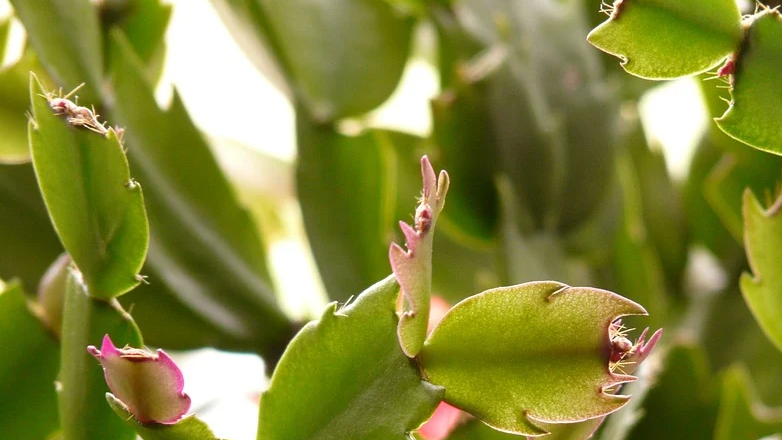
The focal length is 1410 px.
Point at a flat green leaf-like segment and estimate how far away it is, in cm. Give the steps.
Pixel: (193, 216)
Edges: (112, 33), (256, 348)
Span in pixels = sqrt((256 - 112)**2 + (348 - 33)**2) = 346 px
Physical span ~ 5.0 cm
Depth = focal length * physical span / span in pixels = 1410 * 5.0 / 346 = 20.4 cm
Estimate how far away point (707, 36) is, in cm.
14.1
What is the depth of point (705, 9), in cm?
14.0
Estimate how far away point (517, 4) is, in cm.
24.8
